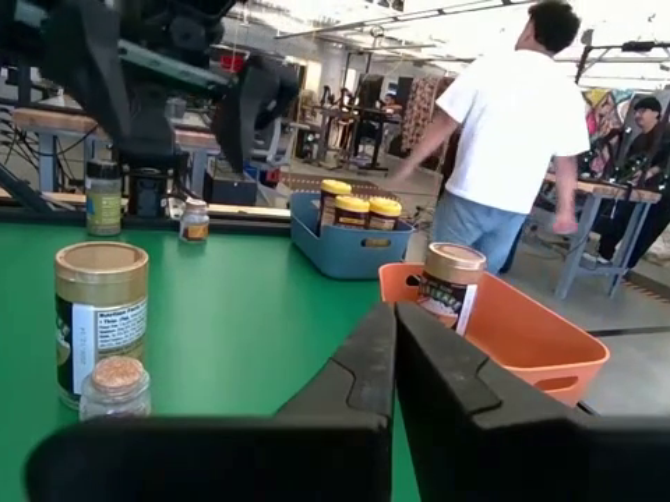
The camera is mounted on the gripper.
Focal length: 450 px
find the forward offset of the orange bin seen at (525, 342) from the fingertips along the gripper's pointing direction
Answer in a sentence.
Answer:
In the gripper's forward direction, the gap from the tips to the orange bin seen at (525, 342) measures 30.5 centimeters.
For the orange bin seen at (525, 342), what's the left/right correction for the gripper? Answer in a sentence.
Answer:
I need to move sideways to line up with the orange bin seen at (525, 342), and the move is 17.8 centimeters to the right.
